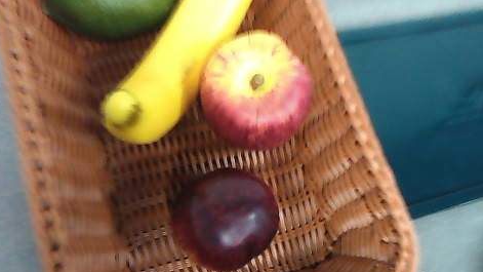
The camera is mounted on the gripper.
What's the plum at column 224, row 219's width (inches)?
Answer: Something like 2.3 inches.
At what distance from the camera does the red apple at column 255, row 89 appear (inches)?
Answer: 10.7 inches from the camera.
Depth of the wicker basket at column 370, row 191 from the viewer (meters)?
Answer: Maybe 0.288 meters.
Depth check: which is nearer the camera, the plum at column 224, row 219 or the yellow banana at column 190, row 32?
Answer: Going with the plum.
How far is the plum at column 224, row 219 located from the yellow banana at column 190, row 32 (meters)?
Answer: It comes to 0.125 meters.
